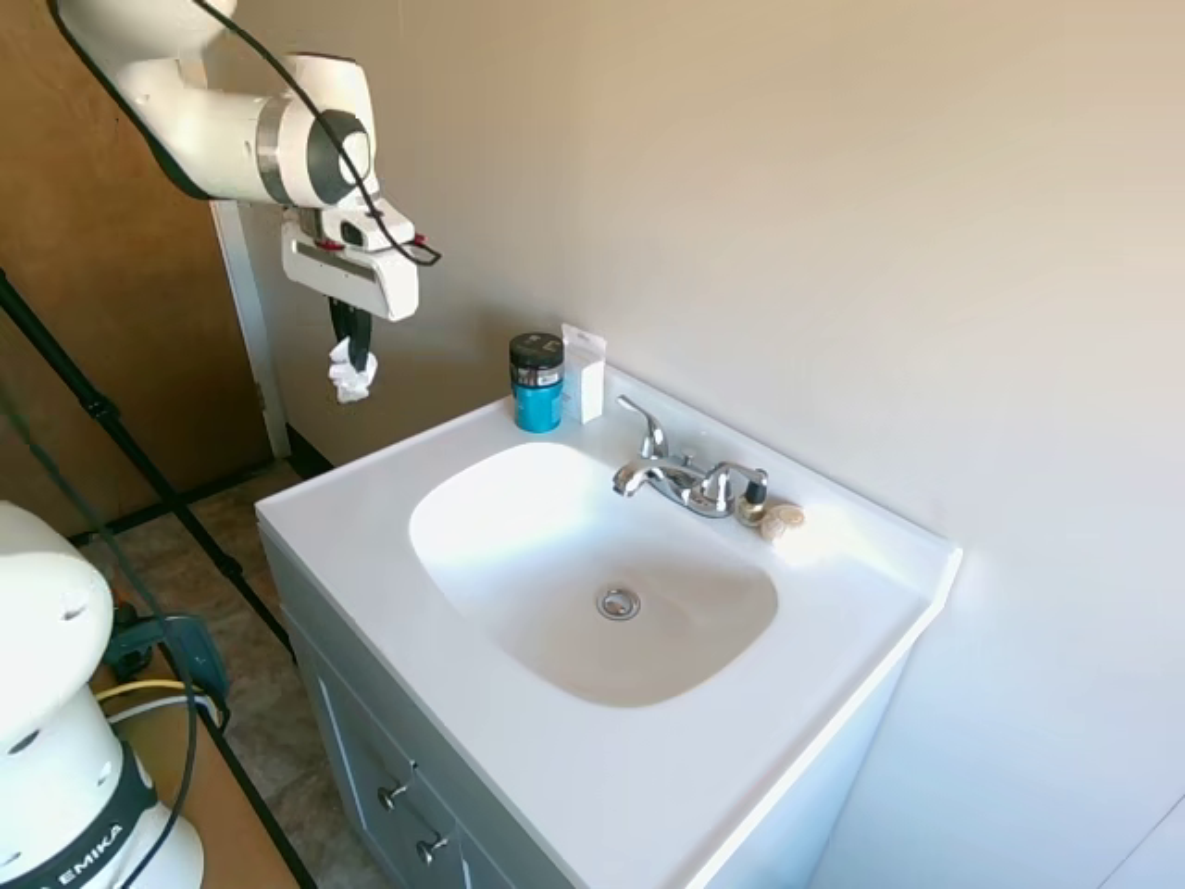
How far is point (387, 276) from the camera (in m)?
0.76
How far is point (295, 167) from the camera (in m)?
0.64
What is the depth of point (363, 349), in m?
0.87
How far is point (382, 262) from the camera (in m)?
0.75
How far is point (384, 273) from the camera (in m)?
0.76
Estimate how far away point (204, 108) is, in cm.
63.5
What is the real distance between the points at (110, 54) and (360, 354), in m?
0.41
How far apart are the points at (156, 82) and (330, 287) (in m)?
0.28
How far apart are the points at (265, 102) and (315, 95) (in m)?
0.04
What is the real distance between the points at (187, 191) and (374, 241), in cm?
17.0
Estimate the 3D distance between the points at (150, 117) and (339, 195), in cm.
15.5
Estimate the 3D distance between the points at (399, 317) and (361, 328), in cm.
9.0
